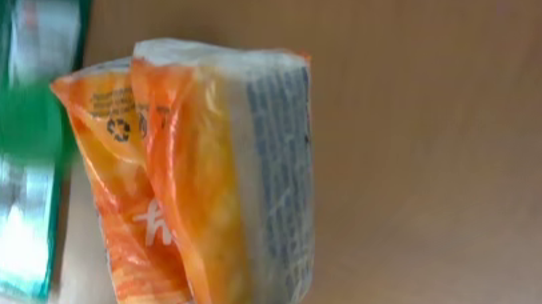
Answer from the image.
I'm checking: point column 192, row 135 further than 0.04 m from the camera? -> yes
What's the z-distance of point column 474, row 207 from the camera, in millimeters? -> 296
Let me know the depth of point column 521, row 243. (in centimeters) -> 29.0
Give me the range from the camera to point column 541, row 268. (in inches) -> 11.3
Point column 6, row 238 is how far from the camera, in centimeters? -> 36.5
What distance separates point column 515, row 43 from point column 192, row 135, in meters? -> 0.283
